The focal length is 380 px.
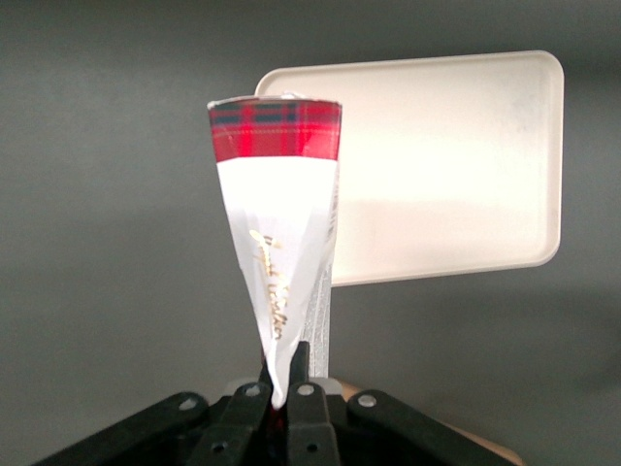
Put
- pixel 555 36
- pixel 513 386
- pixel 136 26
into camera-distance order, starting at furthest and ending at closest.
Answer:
pixel 513 386 → pixel 555 36 → pixel 136 26

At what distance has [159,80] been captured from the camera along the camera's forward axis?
43.7cm

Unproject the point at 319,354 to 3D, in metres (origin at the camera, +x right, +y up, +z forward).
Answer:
(0.003, -0.057, 0.184)

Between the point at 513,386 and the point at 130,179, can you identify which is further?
the point at 513,386

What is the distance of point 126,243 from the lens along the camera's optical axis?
1.527ft

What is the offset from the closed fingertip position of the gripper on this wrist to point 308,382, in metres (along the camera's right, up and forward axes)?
(0.010, 0.006, -0.043)

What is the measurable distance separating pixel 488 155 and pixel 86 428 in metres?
0.64

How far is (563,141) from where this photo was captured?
1.556 ft

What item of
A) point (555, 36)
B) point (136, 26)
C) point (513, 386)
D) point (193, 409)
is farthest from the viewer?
point (513, 386)

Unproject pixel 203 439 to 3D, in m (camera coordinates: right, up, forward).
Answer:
(-0.026, -0.048, 0.088)

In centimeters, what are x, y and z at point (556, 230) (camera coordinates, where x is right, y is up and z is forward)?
(31.9, 1.0, 49.1)

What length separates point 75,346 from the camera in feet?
1.58

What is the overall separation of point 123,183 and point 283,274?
40.6 centimetres

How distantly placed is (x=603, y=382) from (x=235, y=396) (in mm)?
620

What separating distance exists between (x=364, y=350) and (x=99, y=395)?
0.36 metres

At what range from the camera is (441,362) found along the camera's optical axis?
20.26 inches

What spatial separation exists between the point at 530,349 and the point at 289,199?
531 mm

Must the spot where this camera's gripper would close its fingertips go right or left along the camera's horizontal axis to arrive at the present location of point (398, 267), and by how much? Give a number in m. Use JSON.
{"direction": "right", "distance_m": 0.122}

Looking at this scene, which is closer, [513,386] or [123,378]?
[123,378]

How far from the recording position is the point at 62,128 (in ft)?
1.44

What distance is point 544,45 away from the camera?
45.6 cm

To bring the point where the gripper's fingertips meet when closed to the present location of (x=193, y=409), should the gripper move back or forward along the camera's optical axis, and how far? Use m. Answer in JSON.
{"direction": "back", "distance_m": 0.058}

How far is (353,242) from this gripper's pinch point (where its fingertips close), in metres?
0.33

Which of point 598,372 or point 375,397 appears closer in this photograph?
point 375,397

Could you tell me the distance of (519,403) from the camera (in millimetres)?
529

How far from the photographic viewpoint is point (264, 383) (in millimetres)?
121

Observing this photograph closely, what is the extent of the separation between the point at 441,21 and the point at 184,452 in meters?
0.50
